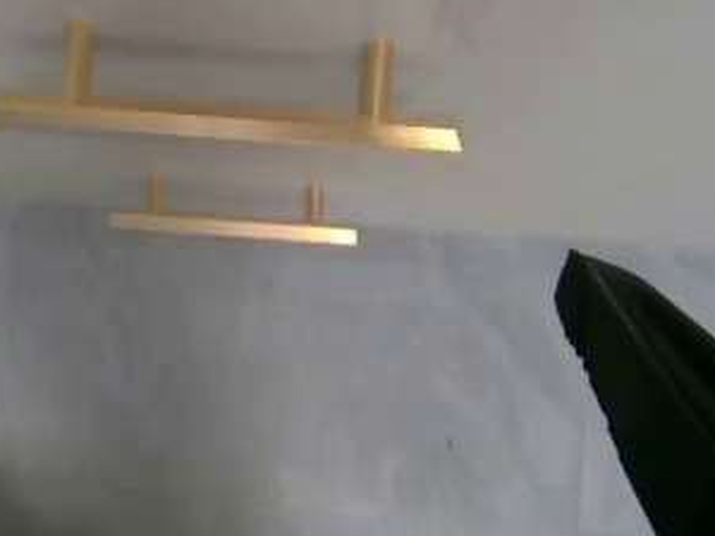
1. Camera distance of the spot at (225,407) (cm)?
About 64.6 cm from the camera.
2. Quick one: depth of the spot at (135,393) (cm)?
Looks like 63.8 cm.
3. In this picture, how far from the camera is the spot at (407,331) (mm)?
Approximately 672 mm.
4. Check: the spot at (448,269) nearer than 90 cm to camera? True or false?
true
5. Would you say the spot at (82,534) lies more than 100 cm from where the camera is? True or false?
false
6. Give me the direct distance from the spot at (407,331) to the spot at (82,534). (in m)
That's roughly 0.325 m.
